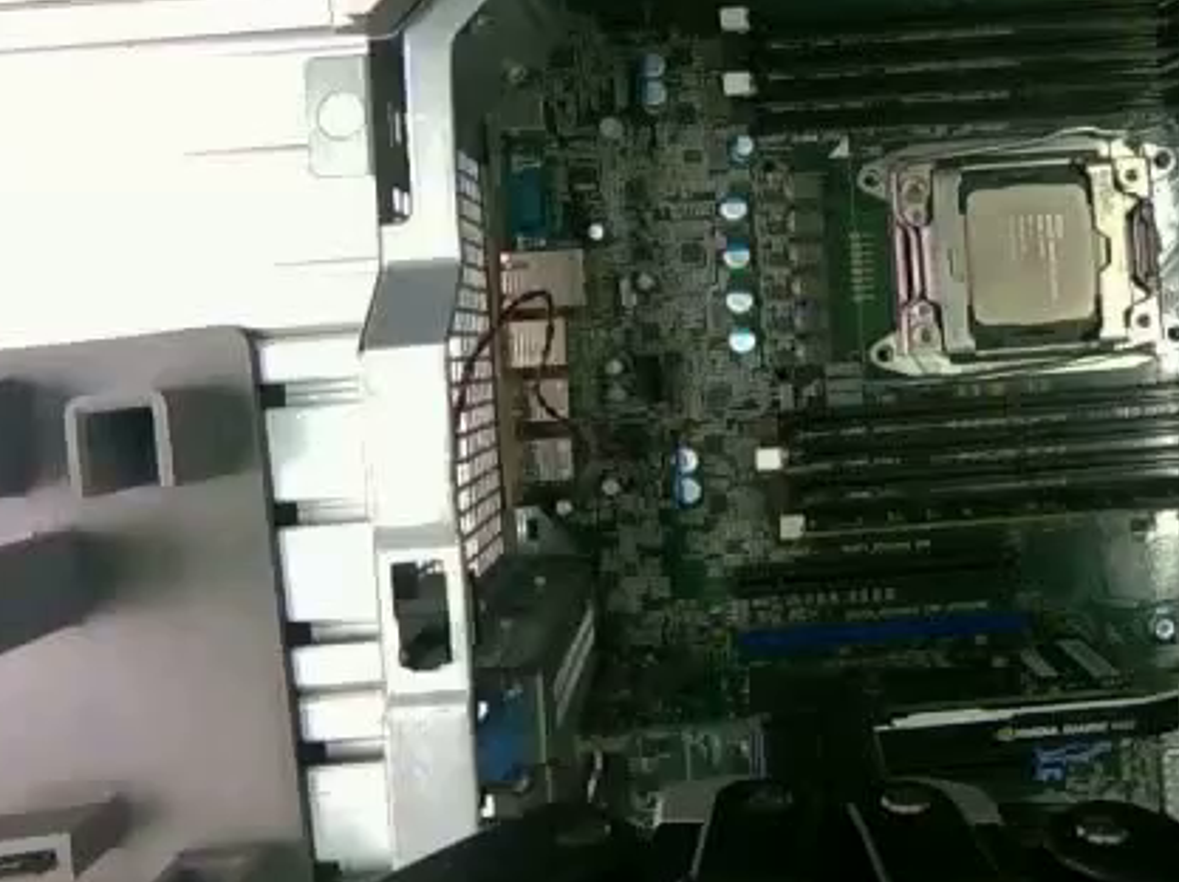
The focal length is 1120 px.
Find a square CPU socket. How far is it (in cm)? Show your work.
Pixel: (1027, 233)
Endpoints: (1030, 185), (1030, 326)
Span in pixels = 326 − 185 = 141 px
Physical span ≈ 4.4 cm
Depth = focal length × physical span ÷ span in pixels = 1120 × 4.4 ÷ 141 = 35.0 cm
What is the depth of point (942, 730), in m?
0.284
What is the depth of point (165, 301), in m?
0.371
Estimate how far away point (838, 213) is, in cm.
35.8
